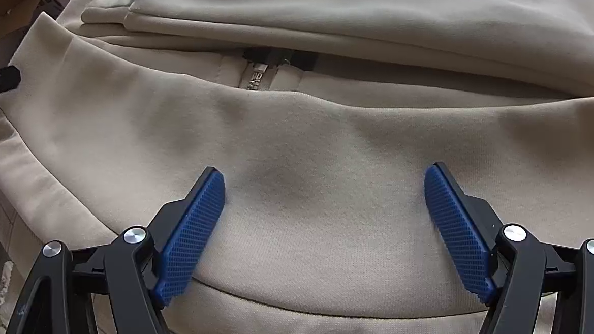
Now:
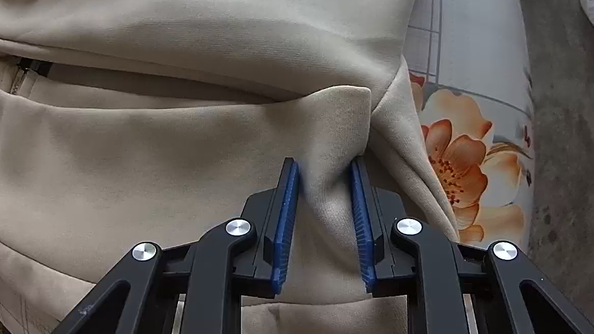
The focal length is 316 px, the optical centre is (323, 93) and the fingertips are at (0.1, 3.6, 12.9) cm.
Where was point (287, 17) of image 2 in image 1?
[592, 34]
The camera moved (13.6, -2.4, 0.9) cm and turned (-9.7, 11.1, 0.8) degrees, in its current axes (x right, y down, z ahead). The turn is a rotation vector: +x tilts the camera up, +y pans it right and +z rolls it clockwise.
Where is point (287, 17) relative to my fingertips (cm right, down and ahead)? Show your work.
In image 1: (592, 34)
Lens distortion: too large to triangulate
Depth by eye ≈ 13.9 cm
Right of the camera ≈ -1.6 cm
Down from the camera ≈ -3.5 cm
From the fingertips = (right, down, depth) - fingertips = (-1.6, -3.5, 13.9) - (0.1, 3.6, 12.9) = (-1.7, -7.1, 1.0) cm
If I closed now, would that point be between the fingertips? no
